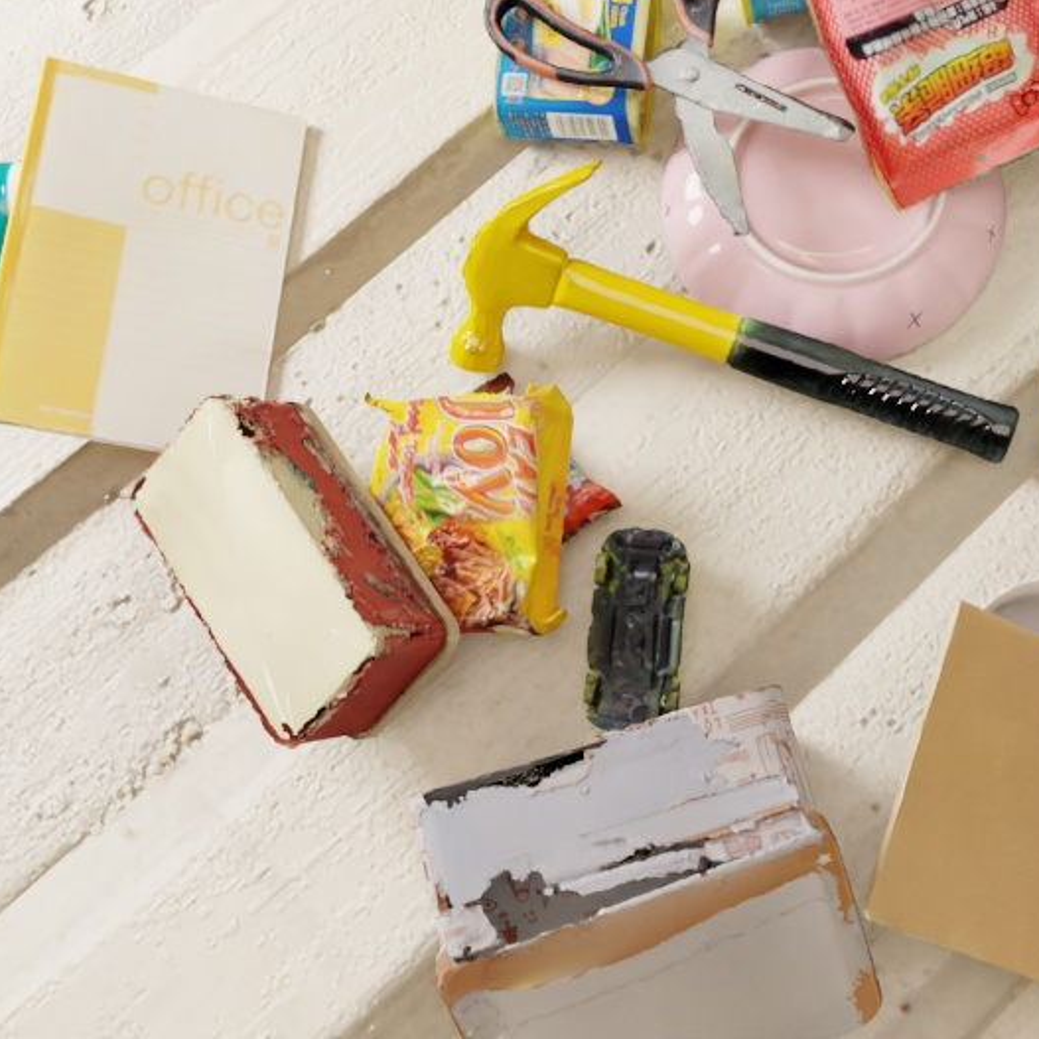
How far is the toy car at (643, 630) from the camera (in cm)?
91.3
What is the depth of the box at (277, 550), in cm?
88.1
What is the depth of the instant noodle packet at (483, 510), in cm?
91.5
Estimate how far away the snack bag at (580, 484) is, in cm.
94.8
